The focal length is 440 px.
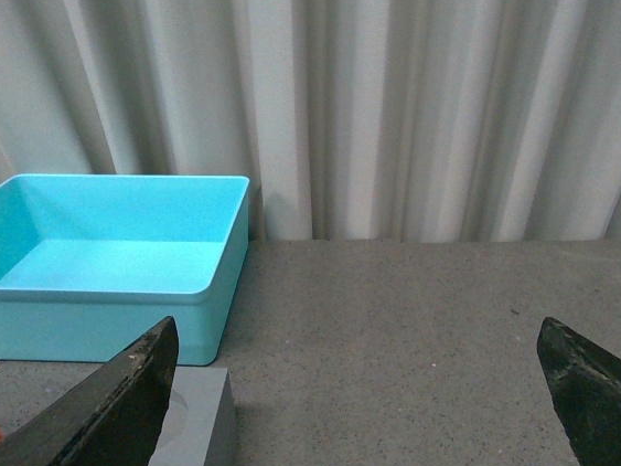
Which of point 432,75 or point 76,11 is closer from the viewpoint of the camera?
point 76,11

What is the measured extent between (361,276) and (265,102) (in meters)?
0.248

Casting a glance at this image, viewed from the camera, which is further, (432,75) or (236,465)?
(432,75)

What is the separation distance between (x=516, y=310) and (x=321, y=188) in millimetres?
296

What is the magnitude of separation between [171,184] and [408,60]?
34.4 centimetres

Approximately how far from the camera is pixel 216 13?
1.665 feet

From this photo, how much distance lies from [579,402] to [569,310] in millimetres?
486

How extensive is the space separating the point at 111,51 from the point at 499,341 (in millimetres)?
550

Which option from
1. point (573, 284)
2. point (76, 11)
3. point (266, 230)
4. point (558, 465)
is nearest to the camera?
point (558, 465)

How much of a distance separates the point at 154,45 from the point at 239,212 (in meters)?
0.221

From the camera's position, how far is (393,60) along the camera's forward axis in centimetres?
52.3

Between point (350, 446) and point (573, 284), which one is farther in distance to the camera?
point (573, 284)

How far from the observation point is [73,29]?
1.583 feet

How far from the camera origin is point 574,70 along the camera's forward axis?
516 millimetres

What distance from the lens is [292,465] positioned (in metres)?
0.347

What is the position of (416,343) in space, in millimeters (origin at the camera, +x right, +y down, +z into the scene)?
(111, 116, 459)

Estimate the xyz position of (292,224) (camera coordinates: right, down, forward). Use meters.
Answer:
(-0.025, -0.012, 0.629)

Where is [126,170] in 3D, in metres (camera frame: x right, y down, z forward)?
(-0.247, -0.084, 0.586)

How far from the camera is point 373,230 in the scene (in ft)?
2.091

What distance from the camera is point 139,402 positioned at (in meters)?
0.081

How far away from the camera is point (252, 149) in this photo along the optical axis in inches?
23.68

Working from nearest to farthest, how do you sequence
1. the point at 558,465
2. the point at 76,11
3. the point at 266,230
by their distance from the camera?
the point at 558,465
the point at 76,11
the point at 266,230

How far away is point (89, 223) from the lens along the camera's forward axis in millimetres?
615
